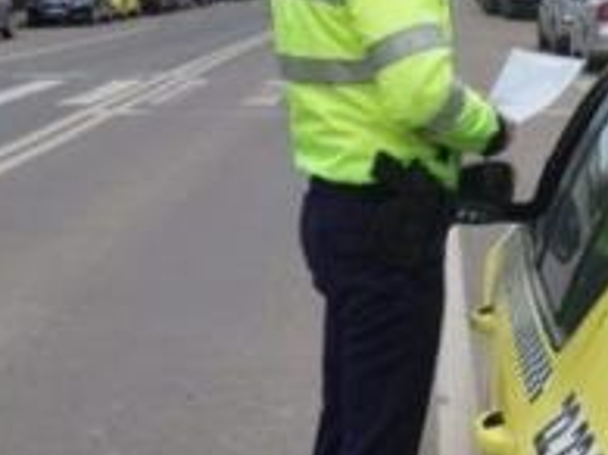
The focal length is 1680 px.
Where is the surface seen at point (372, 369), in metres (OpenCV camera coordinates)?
(0.15, 0.30, 3.60)

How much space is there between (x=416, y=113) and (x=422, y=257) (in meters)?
0.35

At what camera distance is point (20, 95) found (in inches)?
866

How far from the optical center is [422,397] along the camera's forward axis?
369 cm

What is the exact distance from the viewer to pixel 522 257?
3762 millimetres

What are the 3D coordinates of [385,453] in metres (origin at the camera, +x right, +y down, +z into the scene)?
(0.18, 0.49, 3.66)

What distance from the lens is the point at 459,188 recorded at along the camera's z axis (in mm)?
3606

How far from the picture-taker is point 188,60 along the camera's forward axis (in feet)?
96.8

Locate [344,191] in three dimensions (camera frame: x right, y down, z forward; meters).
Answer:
(0.09, -0.08, 3.60)

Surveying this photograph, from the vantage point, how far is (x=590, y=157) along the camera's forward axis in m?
3.50

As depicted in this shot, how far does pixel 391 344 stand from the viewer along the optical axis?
3.59m

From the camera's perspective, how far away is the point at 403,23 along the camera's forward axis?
3.36 metres

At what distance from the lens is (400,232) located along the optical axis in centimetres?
354

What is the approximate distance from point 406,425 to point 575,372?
127cm

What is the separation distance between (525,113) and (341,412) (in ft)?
2.60

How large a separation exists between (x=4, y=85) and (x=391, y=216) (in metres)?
20.8
